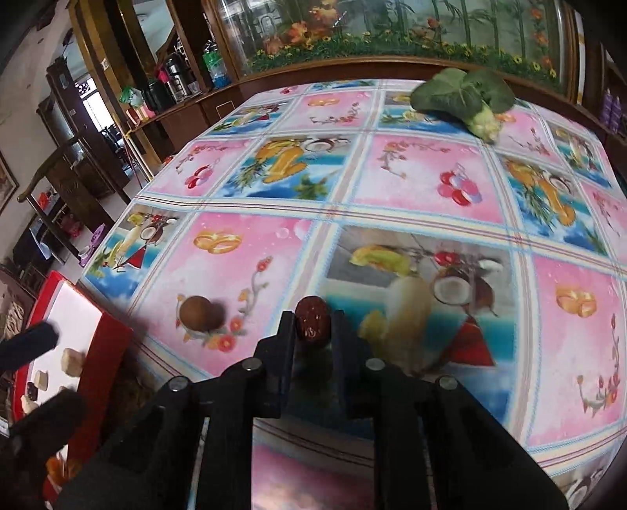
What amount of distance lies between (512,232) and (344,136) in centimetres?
20.4

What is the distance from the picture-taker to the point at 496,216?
14.2 cm

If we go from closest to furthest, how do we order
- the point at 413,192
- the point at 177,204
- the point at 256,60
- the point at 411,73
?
the point at 413,192 < the point at 177,204 < the point at 411,73 < the point at 256,60

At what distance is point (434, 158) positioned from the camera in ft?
0.647

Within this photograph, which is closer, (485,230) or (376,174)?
(485,230)

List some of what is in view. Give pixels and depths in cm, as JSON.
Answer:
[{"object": "dark red date", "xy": [312, 321], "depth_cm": 11.3}, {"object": "leafy green vegetable", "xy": [466, 98], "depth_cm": 18.6}, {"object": "round brown longan", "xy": [198, 314], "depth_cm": 12.8}, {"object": "tray", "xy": [114, 341], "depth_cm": 11.8}]

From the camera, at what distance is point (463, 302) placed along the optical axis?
0.377ft

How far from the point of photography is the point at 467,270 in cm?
12.5

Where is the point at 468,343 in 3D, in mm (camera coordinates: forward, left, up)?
(101, -82, -45)

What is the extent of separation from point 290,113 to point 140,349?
374 mm

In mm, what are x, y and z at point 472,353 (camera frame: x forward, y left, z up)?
(98, -84, -49)

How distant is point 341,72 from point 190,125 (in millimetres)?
919

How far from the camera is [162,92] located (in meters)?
1.047

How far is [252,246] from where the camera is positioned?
176 mm

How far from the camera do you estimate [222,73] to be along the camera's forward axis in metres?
0.965

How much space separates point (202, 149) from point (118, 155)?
376.5 cm

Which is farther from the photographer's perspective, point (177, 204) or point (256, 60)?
point (256, 60)

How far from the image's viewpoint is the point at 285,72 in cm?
91.3
